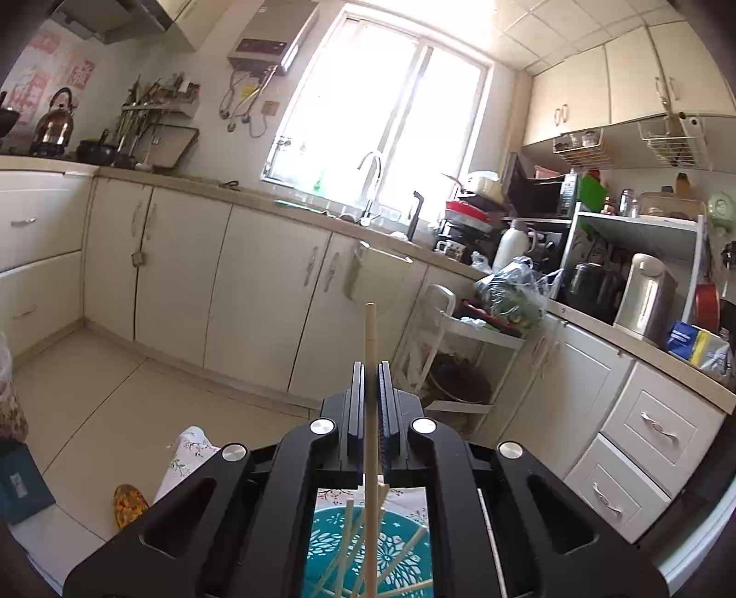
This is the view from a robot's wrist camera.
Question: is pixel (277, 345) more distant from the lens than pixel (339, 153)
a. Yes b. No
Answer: b

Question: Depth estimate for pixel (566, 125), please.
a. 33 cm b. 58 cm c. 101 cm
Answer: c

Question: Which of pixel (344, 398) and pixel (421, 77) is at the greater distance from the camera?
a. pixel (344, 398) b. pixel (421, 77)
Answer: b

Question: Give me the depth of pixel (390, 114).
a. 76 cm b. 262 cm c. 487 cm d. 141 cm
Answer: d

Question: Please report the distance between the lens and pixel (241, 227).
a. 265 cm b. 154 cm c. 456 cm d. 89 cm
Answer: d

